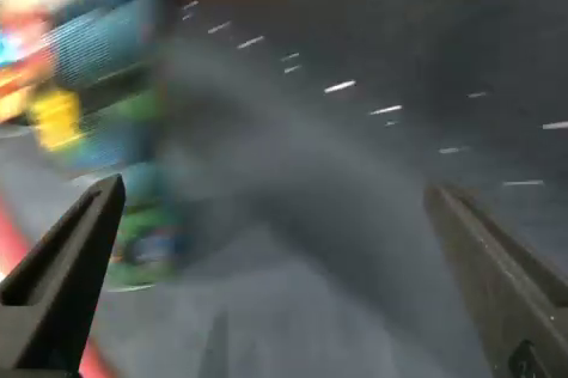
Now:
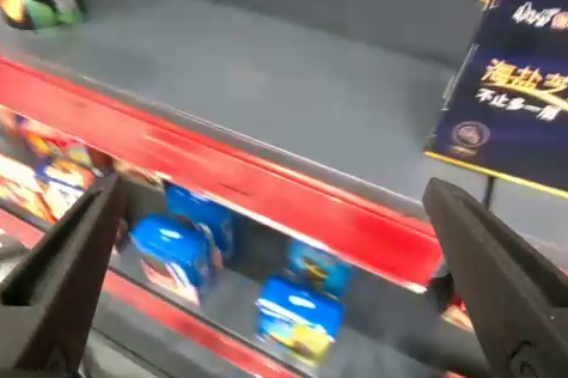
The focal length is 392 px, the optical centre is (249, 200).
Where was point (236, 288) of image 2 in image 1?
out of view
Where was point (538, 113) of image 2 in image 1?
out of view
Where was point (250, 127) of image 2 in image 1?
out of view
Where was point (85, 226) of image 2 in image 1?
on the gripper
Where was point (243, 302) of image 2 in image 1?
out of view
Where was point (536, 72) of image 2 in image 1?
out of view
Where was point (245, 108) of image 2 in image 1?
out of view
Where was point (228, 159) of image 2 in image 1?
out of view
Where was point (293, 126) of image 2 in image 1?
out of view
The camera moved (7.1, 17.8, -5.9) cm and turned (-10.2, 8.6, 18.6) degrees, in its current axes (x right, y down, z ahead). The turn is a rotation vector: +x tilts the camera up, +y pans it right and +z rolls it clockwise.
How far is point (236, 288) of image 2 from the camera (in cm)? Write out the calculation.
In image 1: out of view, so can't triangulate
Depth by eye ~ 61.3 cm
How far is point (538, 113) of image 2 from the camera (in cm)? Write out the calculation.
In image 1: out of view, so can't triangulate
Depth by eye ~ 18.6 cm
